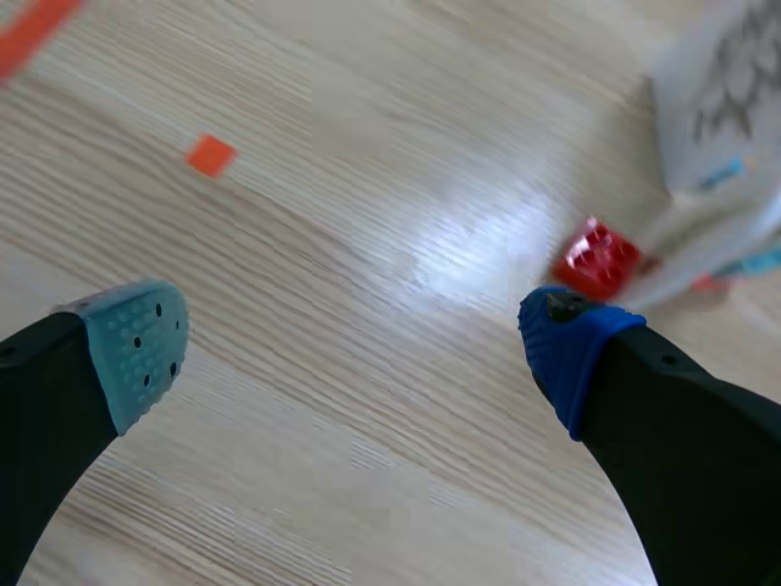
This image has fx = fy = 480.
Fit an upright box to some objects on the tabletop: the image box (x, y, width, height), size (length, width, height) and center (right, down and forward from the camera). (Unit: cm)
- red cube: [552, 217, 90, 83]; [3.7, 3.6, 1.9]; [11.2, -1.5, 26.2] cm

